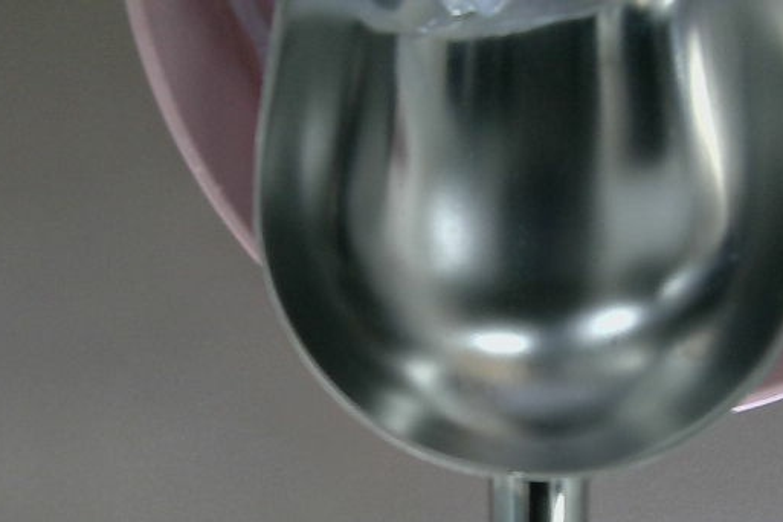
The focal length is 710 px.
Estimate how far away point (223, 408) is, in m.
0.266
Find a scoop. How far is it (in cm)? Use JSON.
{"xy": [539, 232], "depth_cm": 13.2}
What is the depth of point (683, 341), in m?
0.127
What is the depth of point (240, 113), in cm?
16.2
